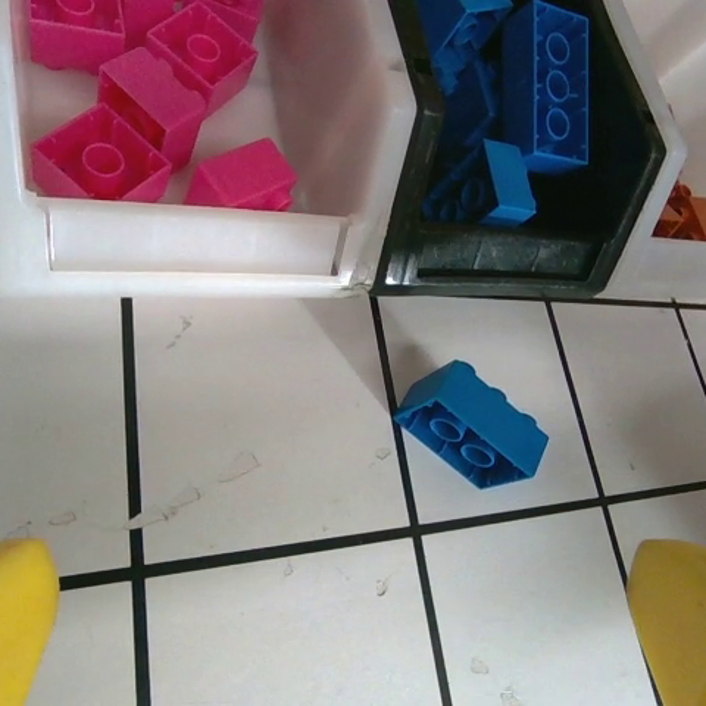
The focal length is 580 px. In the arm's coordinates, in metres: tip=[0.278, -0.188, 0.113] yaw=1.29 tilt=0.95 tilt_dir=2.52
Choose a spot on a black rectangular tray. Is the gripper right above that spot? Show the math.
Black rectangular tray: at (497, 253)
Going straight down, the gripper lands at: (196, 586)
Offset right in the image ~ 0.098 m
Offset up in the image ~ 0.123 m
Image right, in the arm's axes = (cos(yaw), sin(yaw)) = (cos(1.29), sin(1.29)) = (0.277, 0.961)
Image up, in the arm's axes = (-sin(yaw), cos(yaw)) = (-0.961, 0.277)
Move = offset right * image right + offset up * image up = 0.098 * (0.277, 0.961) + 0.123 * (-0.961, 0.277) = (-0.091, 0.128) m
Target = tip + move = (0.278, -0.188) + (-0.091, 0.128) = (0.187, -0.060) m
Length of the move = sqrt((-0.091)**2 + 0.128**2) = 0.157 m
Lined up (within 0.02 m)? 0.157 >= 0.02, so no
